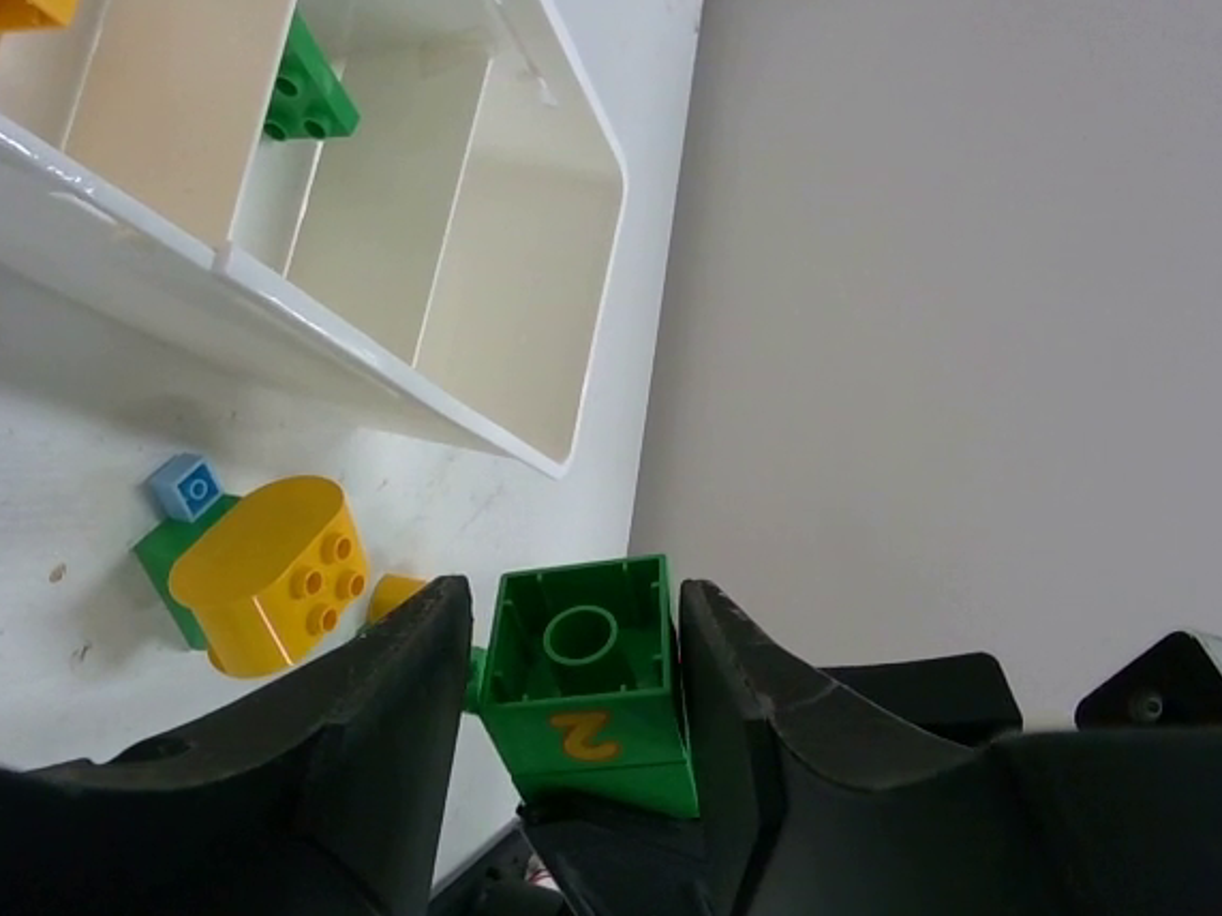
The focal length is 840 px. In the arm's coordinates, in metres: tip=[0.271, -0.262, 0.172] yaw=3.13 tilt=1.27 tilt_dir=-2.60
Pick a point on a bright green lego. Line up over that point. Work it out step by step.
Bright green lego: at (578, 690)
Where the gripper would land: (585, 595)
Gap right in the image ≈ -0.013 m
Gap up in the image ≈ -0.011 m
Image right, in the arm's axes = (cos(yaw), sin(yaw)) = (cos(3.13), sin(3.13)) = (-1.000, 0.012)
Image up, in the arm's axes = (-sin(yaw), cos(yaw)) = (-0.012, -1.000)
Move = gap right · image right + gap up · image up = -0.013 · (-1.000, 0.012) + (-0.011) · (-0.012, -1.000) = (0.013, 0.011) m
New position = tip + move = (0.271, -0.262) + (0.013, 0.011) = (0.284, -0.251) m
Distance to move = √(0.013² + 0.011²) = 0.017 m
Lined up before the move (within 0.02 m)? 0.017 < 0.02, so yes
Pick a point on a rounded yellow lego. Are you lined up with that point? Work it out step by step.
Rounded yellow lego: at (268, 578)
Where the gripper would land: (585, 595)
Gap right in the image ≈ 0.047 m (measured parallel to the ground, though from here the point appears left of the landing spot)
Gap up in the image ≈ -0.037 m (measured parallel to the ground, though from here the point appears above the landing spot)
Image right, in the arm's axes = (cos(yaw), sin(yaw)) = (cos(3.13), sin(3.13)) = (-1.000, 0.012)
Image up, in the arm's axes = (-sin(yaw), cos(yaw)) = (-0.012, -1.000)
Move = gap right · image right + gap up · image up = 0.047 · (-1.000, 0.012) + (-0.037) · (-0.012, -1.000) = (-0.047, 0.038) m
New position = tip + move = (0.271, -0.262) + (-0.047, 0.038) = (0.224, -0.224) m
Distance to move = √((-0.047)² + 0.038²) = 0.060 m
Lined up (within 0.02 m)? 0.060 ≥ 0.02, so no
